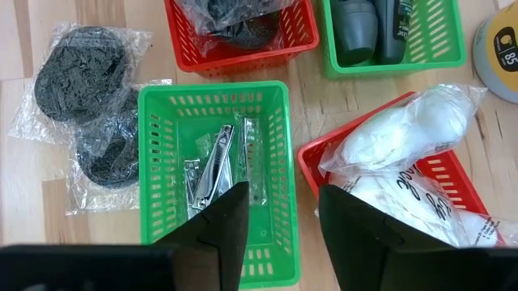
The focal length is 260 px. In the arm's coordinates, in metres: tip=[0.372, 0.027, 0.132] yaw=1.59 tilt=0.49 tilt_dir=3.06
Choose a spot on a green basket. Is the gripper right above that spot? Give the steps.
Green basket: pixel (215, 92)
Spot straight below the gripper: (262, 186)
Gap right in the image: about -0.040 m
Gap up in the image: about 0.074 m
Image right, in the arm's axes = (cos(yaw), sin(yaw)) = (cos(1.59), sin(1.59)) = (-0.019, 1.000)
Image up, in the arm's axes = (-sin(yaw), cos(yaw)) = (-1.000, -0.019)
Move = gap right * image right + gap up * image up = -0.040 * (-0.019, 1.000) + 0.074 * (-1.000, -0.019) = (-0.073, -0.041) m
New position = tip + move = (0.372, 0.027) + (-0.073, -0.041) = (0.299, -0.014) m
Length of the move = sqrt((-0.073)^2 + (-0.041)^2) = 0.084 m
Lined up (within 0.02 m)? 0.084 >= 0.02, so no
